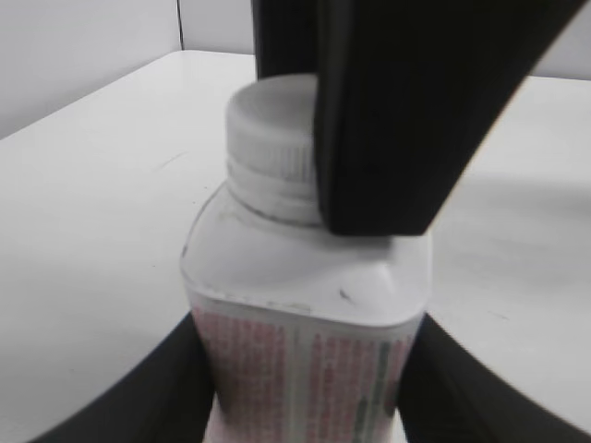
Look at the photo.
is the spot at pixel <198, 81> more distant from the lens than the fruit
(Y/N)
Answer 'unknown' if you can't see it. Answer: unknown
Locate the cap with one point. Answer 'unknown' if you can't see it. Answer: <269, 138>
